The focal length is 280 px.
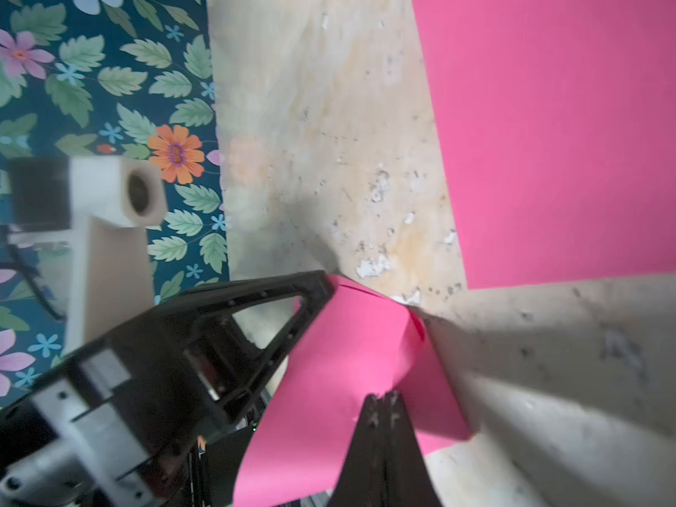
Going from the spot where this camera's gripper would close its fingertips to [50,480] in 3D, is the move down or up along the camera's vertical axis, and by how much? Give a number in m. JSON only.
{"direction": "down", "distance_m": 0.039}

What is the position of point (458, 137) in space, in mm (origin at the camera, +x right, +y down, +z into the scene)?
(40, -35, 88)

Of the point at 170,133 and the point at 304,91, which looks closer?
the point at 304,91

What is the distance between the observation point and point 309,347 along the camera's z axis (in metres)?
0.155

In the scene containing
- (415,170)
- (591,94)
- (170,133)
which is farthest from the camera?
(170,133)

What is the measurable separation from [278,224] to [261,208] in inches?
2.69

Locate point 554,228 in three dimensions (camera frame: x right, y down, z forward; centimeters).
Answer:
(5.4, -0.6, 6.5)

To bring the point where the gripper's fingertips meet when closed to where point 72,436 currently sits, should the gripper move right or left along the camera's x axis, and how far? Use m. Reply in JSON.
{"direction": "left", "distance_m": 0.105}

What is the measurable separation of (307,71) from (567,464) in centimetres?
22.0

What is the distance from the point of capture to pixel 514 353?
0.078 meters

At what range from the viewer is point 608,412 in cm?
5.8

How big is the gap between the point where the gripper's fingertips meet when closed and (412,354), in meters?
0.021

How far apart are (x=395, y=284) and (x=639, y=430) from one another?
0.276 feet

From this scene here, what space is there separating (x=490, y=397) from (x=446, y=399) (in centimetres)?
1.6

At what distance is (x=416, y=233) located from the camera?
0.110m

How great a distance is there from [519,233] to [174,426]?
0.154m

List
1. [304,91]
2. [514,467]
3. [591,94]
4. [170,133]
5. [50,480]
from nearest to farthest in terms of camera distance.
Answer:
1. [591,94]
2. [514,467]
3. [50,480]
4. [304,91]
5. [170,133]

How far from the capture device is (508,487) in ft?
0.272

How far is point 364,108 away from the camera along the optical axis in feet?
0.441

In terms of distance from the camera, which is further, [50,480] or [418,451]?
[50,480]

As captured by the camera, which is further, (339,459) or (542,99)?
(339,459)

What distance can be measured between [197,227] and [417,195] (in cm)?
60.5

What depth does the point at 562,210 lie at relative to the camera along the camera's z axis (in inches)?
2.47

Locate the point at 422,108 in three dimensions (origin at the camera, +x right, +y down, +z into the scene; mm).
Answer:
(32, -50, 101)

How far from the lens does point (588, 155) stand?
0.187 feet

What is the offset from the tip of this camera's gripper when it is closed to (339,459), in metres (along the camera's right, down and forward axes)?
(-0.012, 0.031, 0.025)

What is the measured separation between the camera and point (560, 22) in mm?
59
